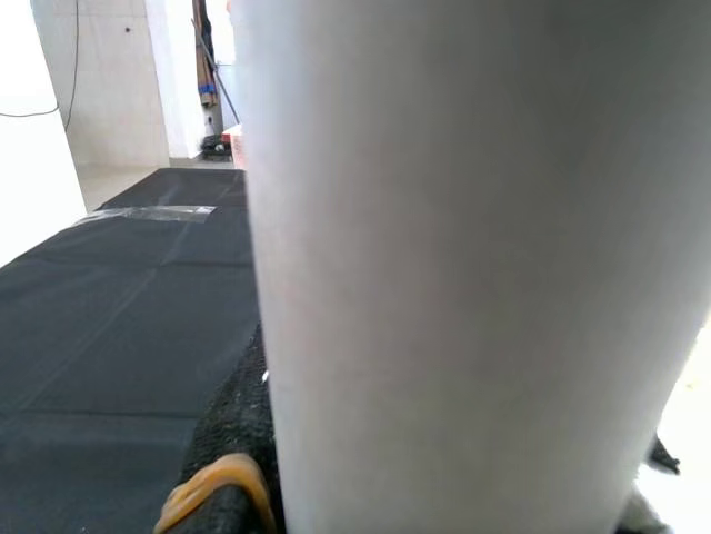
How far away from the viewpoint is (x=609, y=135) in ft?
0.142

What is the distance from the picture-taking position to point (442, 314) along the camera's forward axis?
5.1 cm

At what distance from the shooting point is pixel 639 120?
0.043 metres

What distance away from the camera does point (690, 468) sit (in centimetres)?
6.4

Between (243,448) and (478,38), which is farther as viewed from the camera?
(243,448)

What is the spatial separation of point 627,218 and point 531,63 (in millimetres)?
19

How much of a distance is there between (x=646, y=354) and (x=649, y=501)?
26 mm

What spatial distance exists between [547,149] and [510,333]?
0.020 m

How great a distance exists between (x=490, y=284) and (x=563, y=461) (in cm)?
2.7

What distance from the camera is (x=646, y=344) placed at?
0.053 metres

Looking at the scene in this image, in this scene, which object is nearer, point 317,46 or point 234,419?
point 317,46

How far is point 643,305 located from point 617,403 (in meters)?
0.013

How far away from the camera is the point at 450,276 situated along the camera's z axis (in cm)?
4.9

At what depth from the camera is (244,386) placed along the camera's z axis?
0.068 meters

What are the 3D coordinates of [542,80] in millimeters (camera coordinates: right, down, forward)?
(17, -17, 42)

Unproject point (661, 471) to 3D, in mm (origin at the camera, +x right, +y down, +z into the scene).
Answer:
(43, 30, 64)

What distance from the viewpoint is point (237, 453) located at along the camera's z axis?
6.5cm

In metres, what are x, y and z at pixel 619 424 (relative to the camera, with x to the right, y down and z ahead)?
(0.033, 0.021, 0.057)

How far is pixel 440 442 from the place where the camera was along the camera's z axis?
2.25 inches
